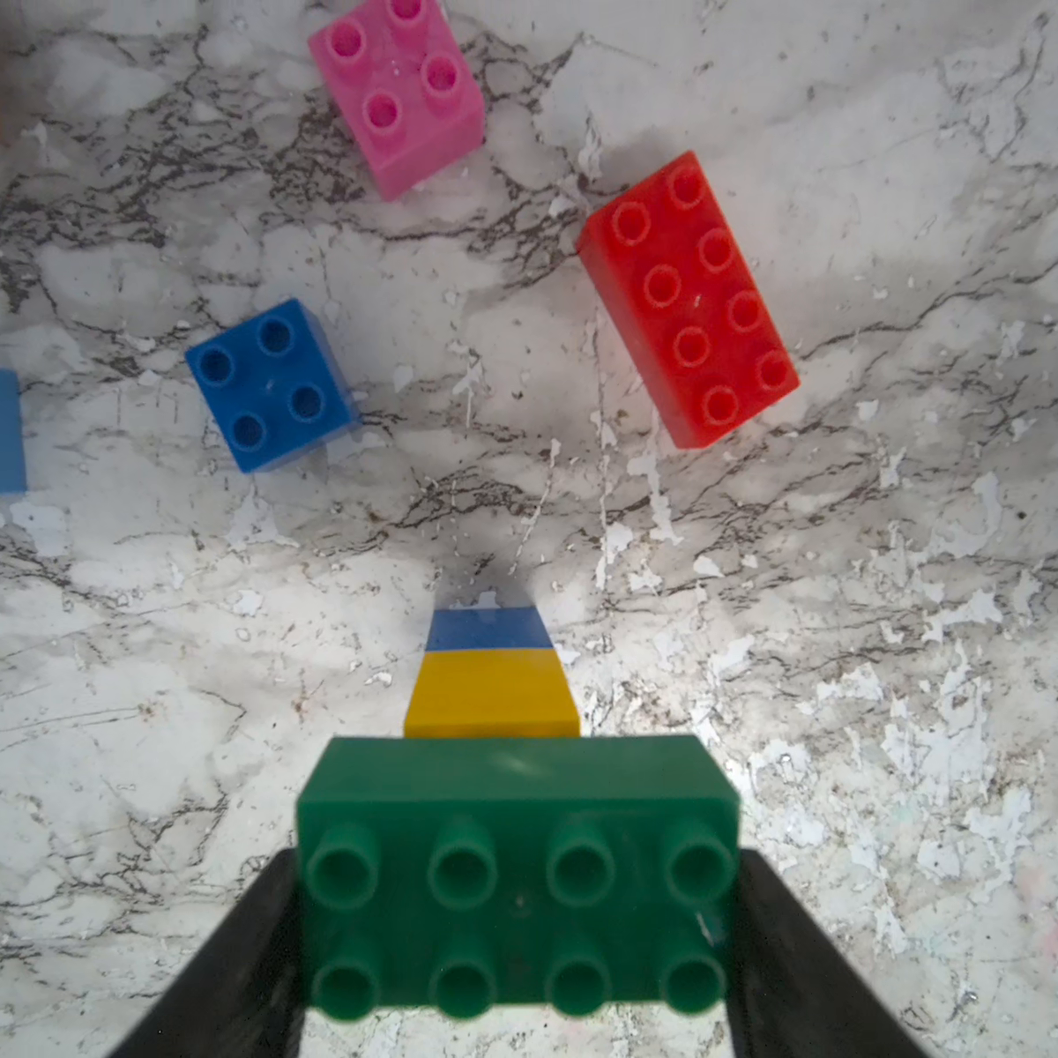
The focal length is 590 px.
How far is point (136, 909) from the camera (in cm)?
18.7
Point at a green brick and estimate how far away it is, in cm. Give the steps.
Position in the image: (516, 868)
Endpoints: (302, 879), (734, 876)
Apparent span = √((734 - 302)² + (879 - 876)²) = 432 px
Real span ≈ 5.6 cm
Depth = focal length × real span / apparent span = 590 × 5.6 / 432 = 7.6 cm
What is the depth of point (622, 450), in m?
0.18
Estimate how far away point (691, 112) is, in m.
0.17
